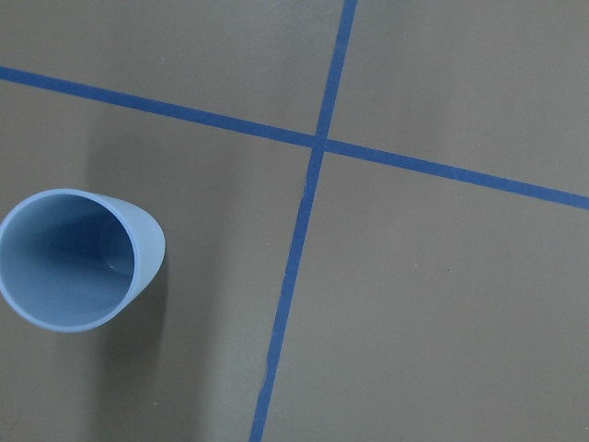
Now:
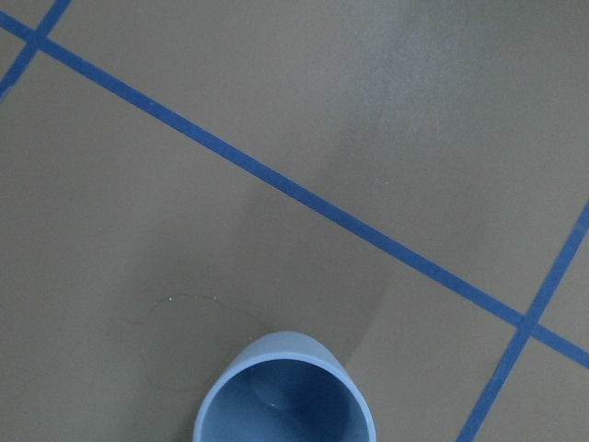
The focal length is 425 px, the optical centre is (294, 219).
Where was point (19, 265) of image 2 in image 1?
out of view
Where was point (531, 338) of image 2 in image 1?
[325, 152]
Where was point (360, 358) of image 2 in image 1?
[189, 215]
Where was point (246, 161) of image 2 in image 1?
[35, 81]
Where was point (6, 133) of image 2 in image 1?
out of view
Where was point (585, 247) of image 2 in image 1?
[349, 61]
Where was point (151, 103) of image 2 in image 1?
out of view
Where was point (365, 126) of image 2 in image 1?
[128, 16]
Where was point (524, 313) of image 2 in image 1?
[313, 134]
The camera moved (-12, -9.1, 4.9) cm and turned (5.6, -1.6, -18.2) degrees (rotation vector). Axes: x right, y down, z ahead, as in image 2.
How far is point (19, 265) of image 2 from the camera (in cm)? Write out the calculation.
Same point in image 1: out of view, so can't triangulate
Depth by eye ~ 29.2 cm
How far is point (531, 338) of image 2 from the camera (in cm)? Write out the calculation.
Same point in image 1: (325, 152)
Lens distortion: small
Without the rotation = (325, 152) rotated by (-5.6, 1.6, 18.2) degrees = (349, 208)
Parallax in x = 349 - 531 = -182 px
Pixels from centre = 349 - 294 = 55 px
Depth = (focal length * move right - pixels from centre * move ahead) / parallax = (425 * (-12) - 55 * 4.9) / (-182) = (-5100 - 269.5) / (-182) = -5369.5 / (-182) = 29.5 cm
